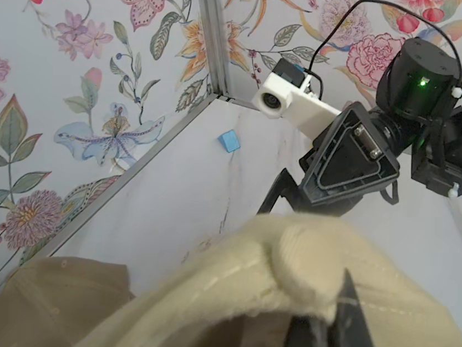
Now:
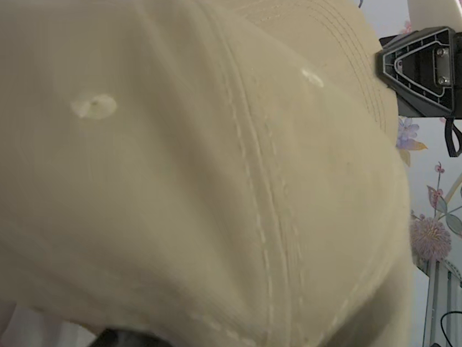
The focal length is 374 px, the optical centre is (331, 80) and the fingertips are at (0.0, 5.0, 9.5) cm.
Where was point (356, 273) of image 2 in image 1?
out of view
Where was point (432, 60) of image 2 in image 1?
[354, 142]
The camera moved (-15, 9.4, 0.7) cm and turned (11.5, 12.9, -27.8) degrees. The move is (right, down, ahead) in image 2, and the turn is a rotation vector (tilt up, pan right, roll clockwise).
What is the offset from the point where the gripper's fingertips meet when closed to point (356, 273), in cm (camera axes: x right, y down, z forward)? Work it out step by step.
Match in image 1: out of view, so can't triangulate
Estimated depth ~ 8.6 cm
Right of the camera ~ 0.6 cm
Down from the camera ~ 4.2 cm
From the fingertips = (right, down, depth) - fingertips = (0.6, 4.2, 8.6) - (0.0, 5.0, 9.5) = (0.6, -0.8, -0.9) cm
Between the fingers? maybe
